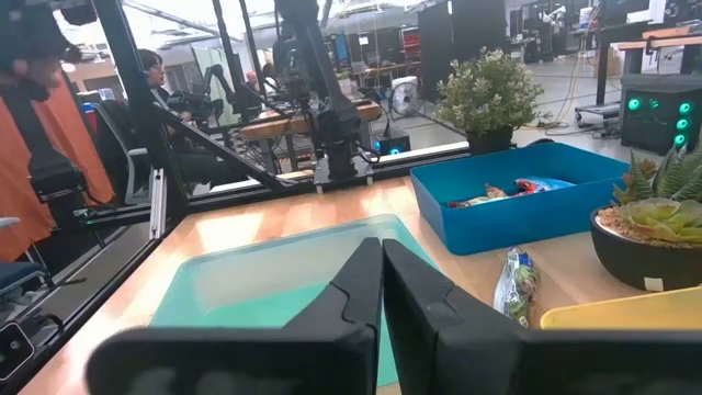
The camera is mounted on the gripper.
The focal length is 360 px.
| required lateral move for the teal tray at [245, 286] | left |
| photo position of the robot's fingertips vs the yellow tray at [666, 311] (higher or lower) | higher |
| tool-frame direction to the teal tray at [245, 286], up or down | down |
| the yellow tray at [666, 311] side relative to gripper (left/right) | right |
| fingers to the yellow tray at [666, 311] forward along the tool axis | 10.1 centimetres |
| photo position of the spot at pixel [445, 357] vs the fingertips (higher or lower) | lower |
